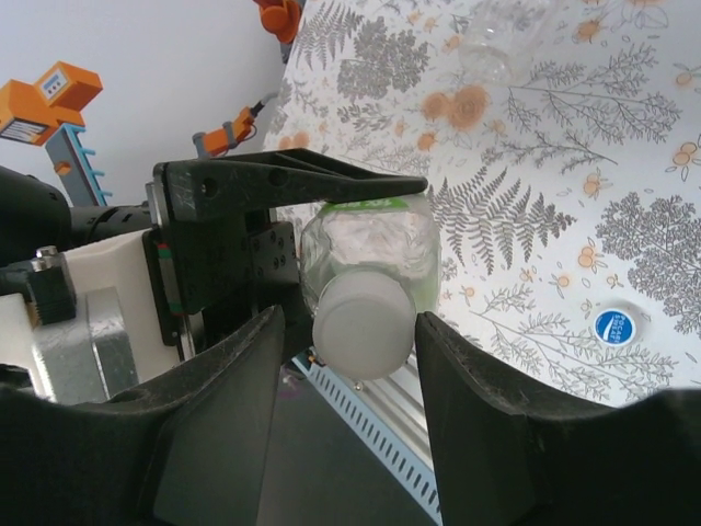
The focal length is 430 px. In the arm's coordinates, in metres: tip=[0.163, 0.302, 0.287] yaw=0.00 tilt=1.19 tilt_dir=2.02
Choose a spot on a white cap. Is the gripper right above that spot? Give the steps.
White cap: pixel (364, 329)
Going straight down, the gripper lands at: (347, 316)
Gap right in the image ≈ 0.017 m
Gap up in the image ≈ -0.004 m
Image right, in the arm's axes = (cos(yaw), sin(yaw)) = (cos(0.00), sin(0.00)) = (1.000, 0.000)
Image up, in the arm's axes = (-sin(yaw), cos(yaw)) = (0.000, 1.000)
Move = gap right × image right + gap up × image up = 0.017 × (1.000, 0.000) + (-0.004) × (0.000, 1.000) = (0.017, -0.004) m
Target = tip + move = (0.163, 0.302) + (0.017, -0.004) = (0.180, 0.298) m
Length of the move = √(0.017² + (-0.004)²) = 0.017 m
Lined up (within 0.02 m)? 0.017 < 0.02, so yes
